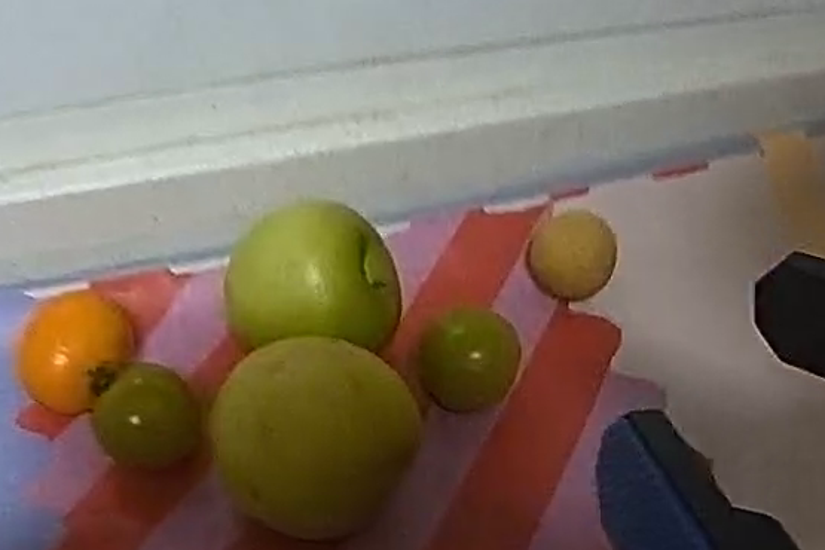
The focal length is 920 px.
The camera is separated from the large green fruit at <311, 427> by 197mm.
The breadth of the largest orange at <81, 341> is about 36mm.
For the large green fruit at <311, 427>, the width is 46mm.
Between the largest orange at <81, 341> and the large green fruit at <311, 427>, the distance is 77mm.
